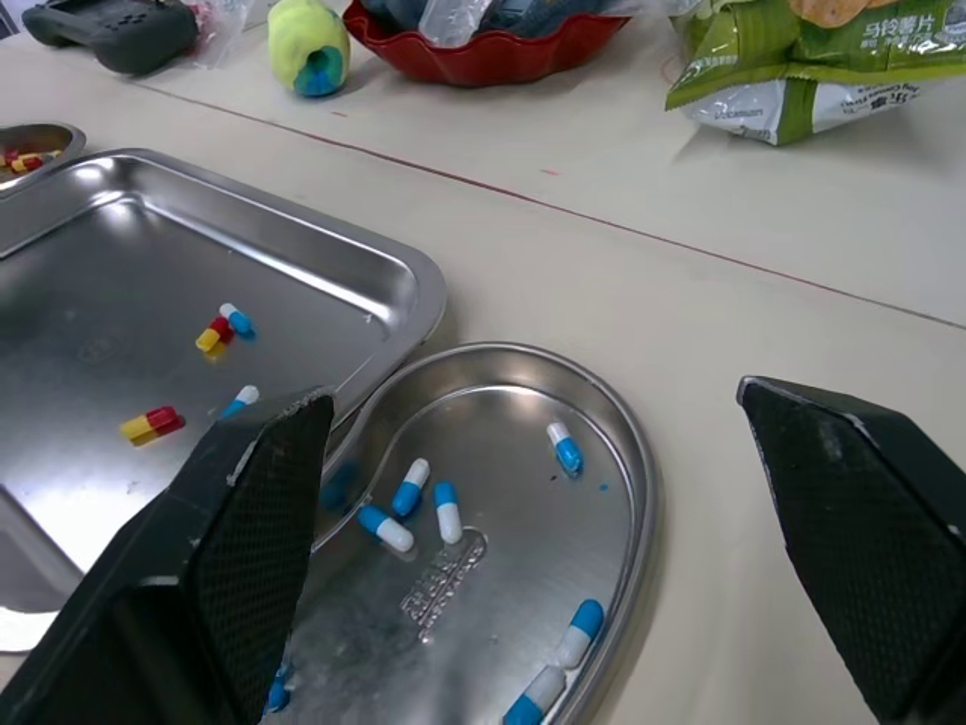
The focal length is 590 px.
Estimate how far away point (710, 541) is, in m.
0.18
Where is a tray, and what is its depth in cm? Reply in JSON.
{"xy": [394, 645], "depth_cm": 17.7}
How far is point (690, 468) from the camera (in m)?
0.20
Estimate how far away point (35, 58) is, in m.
0.60
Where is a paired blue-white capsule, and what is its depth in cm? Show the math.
Location: (568, 453)
Edges: (552, 423), (577, 473)
Size in the image = sqrt((577 - 552)**2 + (473 - 423)**2) = 56 px
Real size ~ 2.1 cm
Depth = focal length * real size / size in the image = 590 * 2.1 / 56 = 22.1 cm
